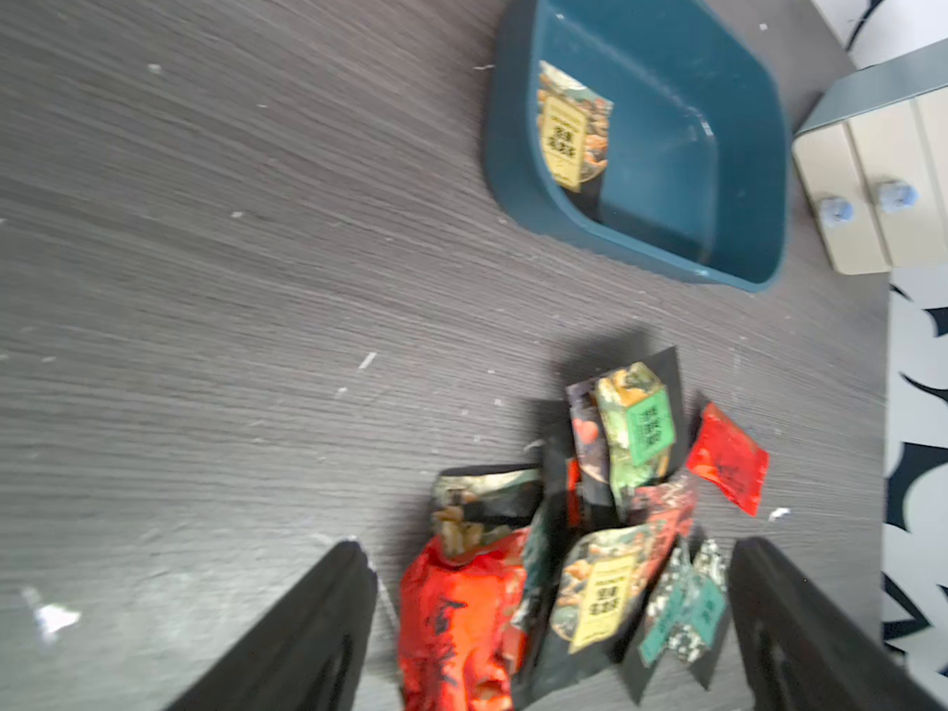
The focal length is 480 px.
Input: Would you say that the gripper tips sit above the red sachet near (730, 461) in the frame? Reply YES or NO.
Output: NO.
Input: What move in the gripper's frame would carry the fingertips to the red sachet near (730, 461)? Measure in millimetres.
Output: 159 millimetres to the right, then 198 millimetres down, then 232 millimetres forward.
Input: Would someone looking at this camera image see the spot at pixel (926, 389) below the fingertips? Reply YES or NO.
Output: NO.
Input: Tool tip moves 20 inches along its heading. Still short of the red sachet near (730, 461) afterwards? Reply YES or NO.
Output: NO.
